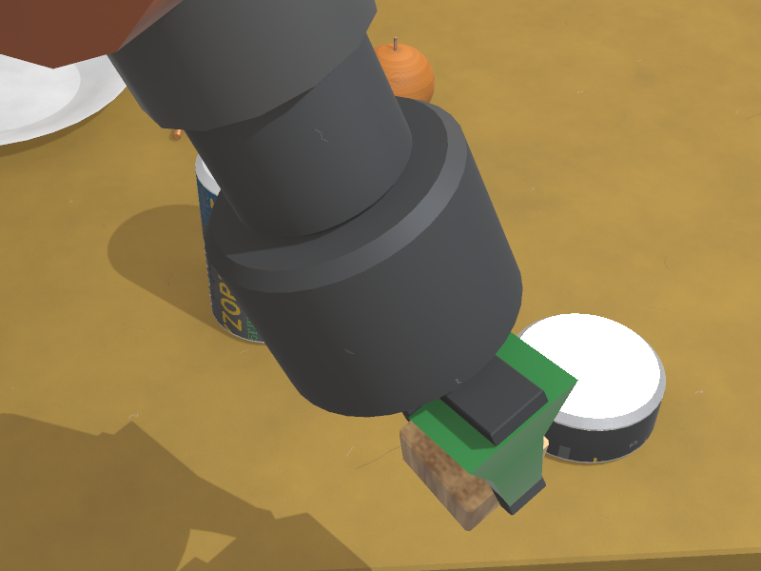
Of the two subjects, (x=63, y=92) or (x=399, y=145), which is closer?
(x=399, y=145)

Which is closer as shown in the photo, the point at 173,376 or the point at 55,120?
the point at 173,376

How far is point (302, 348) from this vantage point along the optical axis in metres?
0.303

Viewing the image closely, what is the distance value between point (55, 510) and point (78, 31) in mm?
373

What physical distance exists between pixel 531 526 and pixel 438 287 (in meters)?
0.277

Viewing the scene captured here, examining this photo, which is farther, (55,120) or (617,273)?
(55,120)

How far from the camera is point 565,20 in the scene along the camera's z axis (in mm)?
923

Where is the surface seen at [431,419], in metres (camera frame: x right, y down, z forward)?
(0.015, 0.040, 0.323)

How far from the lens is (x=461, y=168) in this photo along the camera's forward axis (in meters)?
0.292

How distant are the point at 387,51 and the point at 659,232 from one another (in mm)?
232

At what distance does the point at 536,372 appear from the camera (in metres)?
0.321

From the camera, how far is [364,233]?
0.283 meters

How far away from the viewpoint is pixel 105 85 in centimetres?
80.5

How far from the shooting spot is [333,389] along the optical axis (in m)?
0.314

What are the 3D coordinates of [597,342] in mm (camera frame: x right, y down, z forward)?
(119, 31, 583)

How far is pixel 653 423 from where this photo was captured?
0.571 meters

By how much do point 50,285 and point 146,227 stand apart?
0.249ft

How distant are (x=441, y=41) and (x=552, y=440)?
0.441 m

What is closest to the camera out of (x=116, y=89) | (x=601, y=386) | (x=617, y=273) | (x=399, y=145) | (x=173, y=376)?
(x=399, y=145)

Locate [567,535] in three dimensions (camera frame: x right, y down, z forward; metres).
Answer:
(0.093, 0.124, 0.532)

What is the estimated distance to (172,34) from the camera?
0.239 m

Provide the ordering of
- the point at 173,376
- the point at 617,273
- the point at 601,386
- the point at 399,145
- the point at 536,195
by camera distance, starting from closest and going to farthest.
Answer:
the point at 399,145
the point at 601,386
the point at 173,376
the point at 617,273
the point at 536,195

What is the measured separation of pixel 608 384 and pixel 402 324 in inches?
11.52
